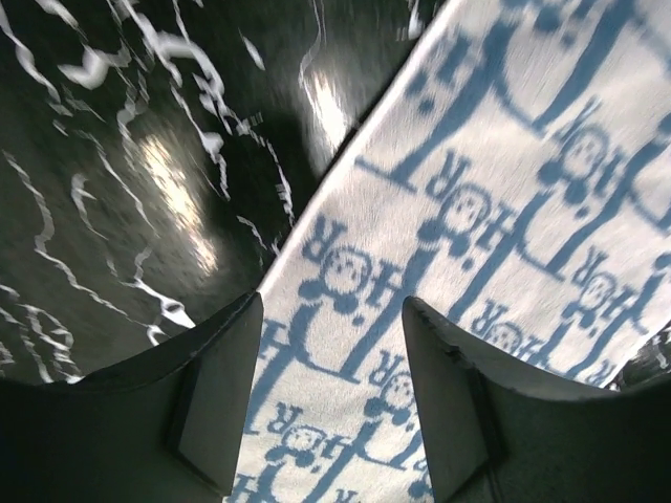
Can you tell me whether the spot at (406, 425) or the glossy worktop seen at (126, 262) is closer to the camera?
The glossy worktop seen at (126, 262) sits closer.

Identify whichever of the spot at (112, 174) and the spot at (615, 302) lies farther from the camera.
The spot at (615, 302) is farther.

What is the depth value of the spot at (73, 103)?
Its depth is about 15.5 centimeters.

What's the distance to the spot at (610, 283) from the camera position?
The camera is 25.1 centimeters from the spot at (610, 283).

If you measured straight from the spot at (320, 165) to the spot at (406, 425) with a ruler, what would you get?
Roughly 18.1 centimeters in a straight line.

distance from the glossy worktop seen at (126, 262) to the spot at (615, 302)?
That's roughly 28.6 centimeters.

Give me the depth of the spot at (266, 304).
It's about 20.8 centimeters away.

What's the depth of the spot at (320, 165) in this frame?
Approximately 18.5 centimeters.

